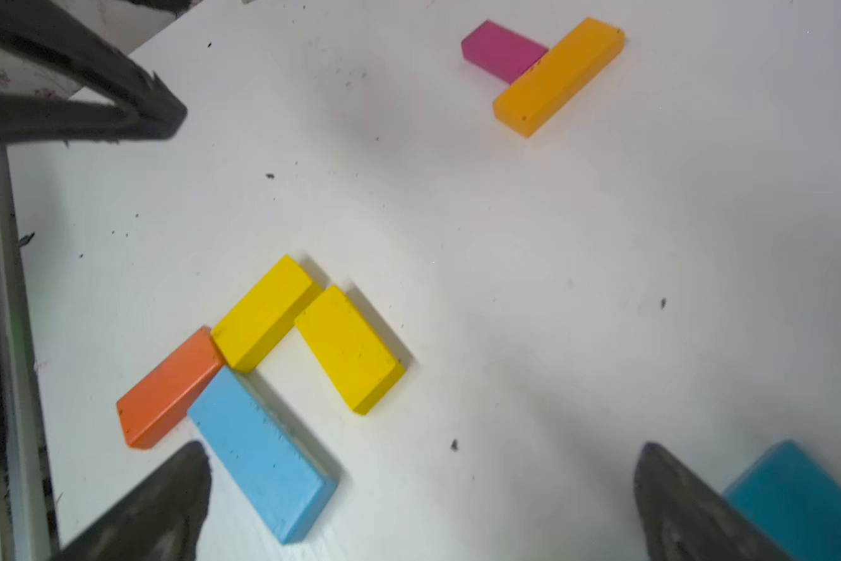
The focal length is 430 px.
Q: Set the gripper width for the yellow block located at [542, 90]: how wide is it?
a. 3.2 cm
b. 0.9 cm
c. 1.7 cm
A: a. 3.2 cm
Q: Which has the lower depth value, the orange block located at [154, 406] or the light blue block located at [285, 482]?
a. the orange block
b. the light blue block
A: b. the light blue block
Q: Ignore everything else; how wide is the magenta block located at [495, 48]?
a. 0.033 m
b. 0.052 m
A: a. 0.033 m
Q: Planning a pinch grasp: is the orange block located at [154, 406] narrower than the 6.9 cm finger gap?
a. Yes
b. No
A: a. Yes
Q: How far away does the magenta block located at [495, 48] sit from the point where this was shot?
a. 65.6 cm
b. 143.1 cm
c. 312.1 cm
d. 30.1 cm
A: d. 30.1 cm
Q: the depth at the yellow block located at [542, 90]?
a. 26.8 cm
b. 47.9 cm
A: a. 26.8 cm
